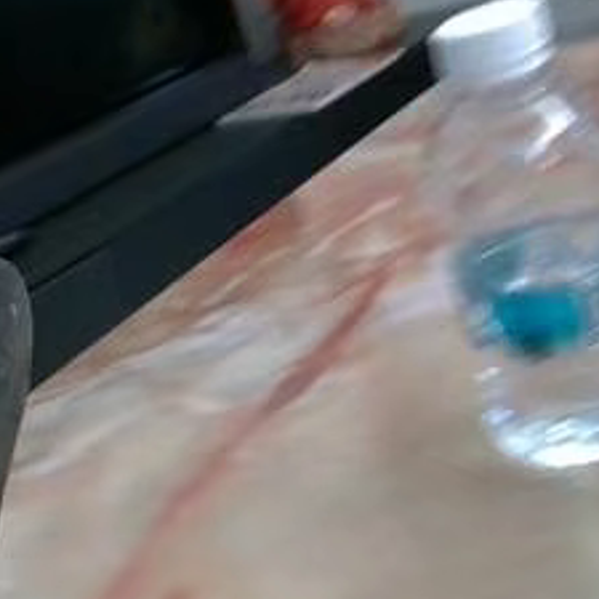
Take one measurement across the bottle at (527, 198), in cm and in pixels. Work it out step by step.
Actual size: about 13.5 cm
Opposite edges: (483, 6), (589, 462)
Apparent size = sqrt((589 - 483)^2 + (462 - 6)^2) = 468 px
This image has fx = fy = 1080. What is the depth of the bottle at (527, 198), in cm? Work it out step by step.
Distance = focal length * actual size / apparent size = 1080 * 13.5 / 468 = 31.2 cm
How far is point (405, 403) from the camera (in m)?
0.389
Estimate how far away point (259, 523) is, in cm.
35.0
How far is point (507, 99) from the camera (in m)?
0.286
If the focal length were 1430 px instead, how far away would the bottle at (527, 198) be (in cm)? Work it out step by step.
Distance = focal length * actual size / apparent size = 1430 * 13.5 / 468 = 41.2 cm
